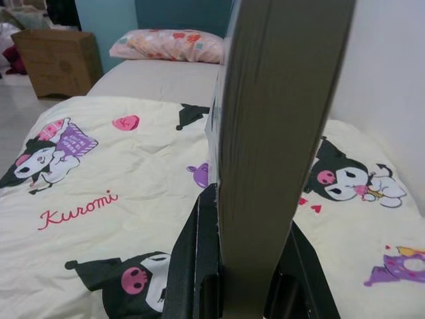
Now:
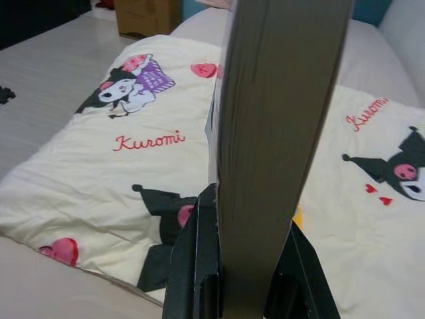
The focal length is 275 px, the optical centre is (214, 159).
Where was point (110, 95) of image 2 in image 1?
[28, 169]
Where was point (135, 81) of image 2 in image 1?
[54, 149]
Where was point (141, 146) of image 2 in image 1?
[71, 217]
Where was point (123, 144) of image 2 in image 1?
[49, 220]
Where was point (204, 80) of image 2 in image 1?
[128, 133]
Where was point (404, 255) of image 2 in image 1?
[341, 256]
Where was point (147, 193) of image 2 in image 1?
[83, 268]
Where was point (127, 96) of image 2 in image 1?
[47, 166]
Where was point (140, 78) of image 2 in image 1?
[60, 145]
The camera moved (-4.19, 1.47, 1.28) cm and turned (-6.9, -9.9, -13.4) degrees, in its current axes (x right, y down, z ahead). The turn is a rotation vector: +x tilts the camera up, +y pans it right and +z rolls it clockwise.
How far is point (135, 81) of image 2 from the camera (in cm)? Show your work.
In image 1: (54, 149)
Lens distortion: small
With the camera's turn undone = (54, 149) rotated by (6.9, 9.9, 13.4) degrees = (120, 88)
Disparity in x = 120 - 135 = -15 px
Pixels from centre = 120 - 214 = -94 px
Depth = (focal length · move right - pixels from centre · move ahead) / disparity = (275 · (-4.19) - (-94) · 1.28) / (-15) = (-1152.25 - (-120.32)) / (-15) = -1031.93 / (-15) = 68.8 cm
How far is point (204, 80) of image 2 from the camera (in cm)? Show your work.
In image 1: (128, 133)
Lens distortion: small
With the camera's turn undone = (128, 133) rotated by (6.9, 9.9, 13.4) degrees = (188, 87)
Disparity in x = 188 - 204 = -16 px
Pixels from centre = 188 - 214 = -26 px
Depth = (focal length · move right - pixels from centre · move ahead) / disparity = (275 · (-4.19) - (-26) · 1.28) / (-16) = (-1152.25 - (-33.28)) / (-16) = -1118.97 / (-16) = 69.9 cm
